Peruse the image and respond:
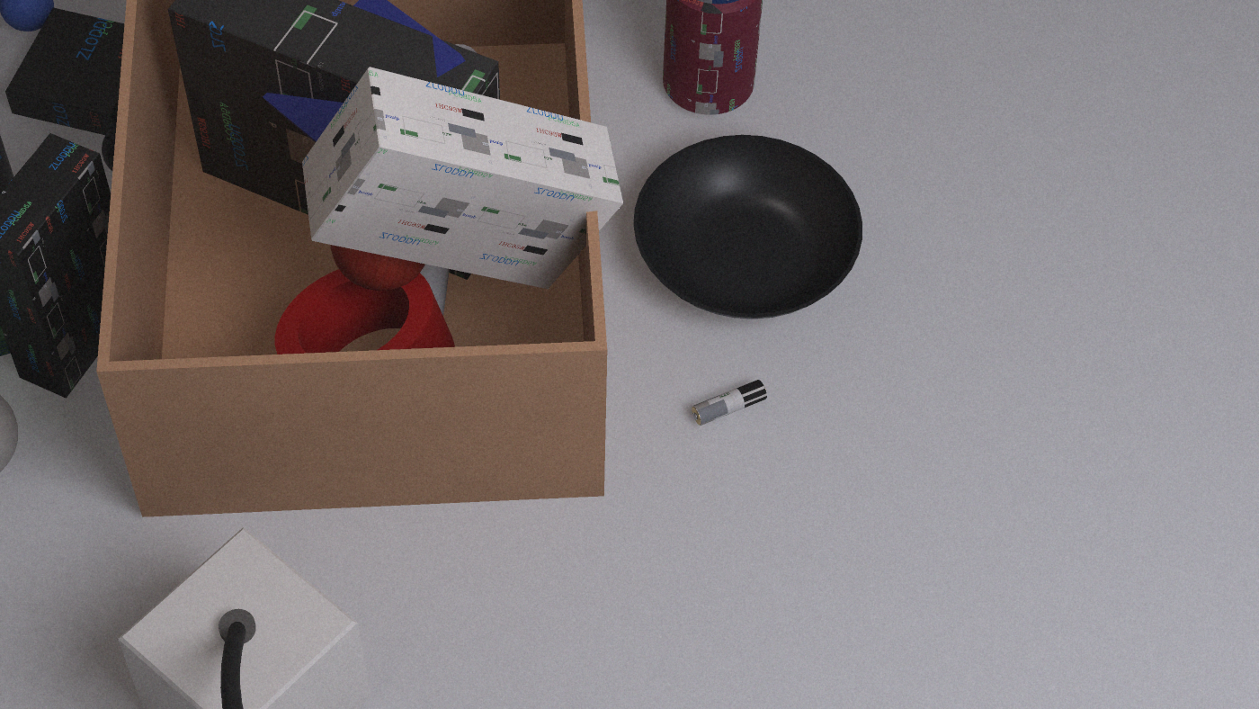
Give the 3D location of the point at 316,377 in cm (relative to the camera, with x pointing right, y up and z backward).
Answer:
(-18.6, -1.4, -134.7)

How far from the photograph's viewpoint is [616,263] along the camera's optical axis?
1.591m

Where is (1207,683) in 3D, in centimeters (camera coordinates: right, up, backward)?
(36.2, -20.6, -141.7)

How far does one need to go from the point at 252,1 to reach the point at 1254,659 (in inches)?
30.39

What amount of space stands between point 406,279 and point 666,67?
1.014 feet

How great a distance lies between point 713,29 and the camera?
1.584 m

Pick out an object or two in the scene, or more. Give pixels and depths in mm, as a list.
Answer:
- battery (729, 402): 1511 mm

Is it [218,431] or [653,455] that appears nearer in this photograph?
[218,431]

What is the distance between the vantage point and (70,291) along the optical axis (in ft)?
4.807

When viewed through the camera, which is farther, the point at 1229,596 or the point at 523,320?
the point at 523,320

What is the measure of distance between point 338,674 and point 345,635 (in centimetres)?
3.6

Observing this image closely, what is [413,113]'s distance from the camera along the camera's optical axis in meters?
1.344

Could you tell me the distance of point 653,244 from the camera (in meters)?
1.574

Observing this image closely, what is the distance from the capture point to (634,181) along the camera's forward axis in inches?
64.25

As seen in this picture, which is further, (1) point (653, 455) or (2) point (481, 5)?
(2) point (481, 5)

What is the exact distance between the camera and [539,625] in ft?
4.691

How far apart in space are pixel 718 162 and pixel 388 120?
0.350 metres

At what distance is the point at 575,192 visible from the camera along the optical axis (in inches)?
54.44
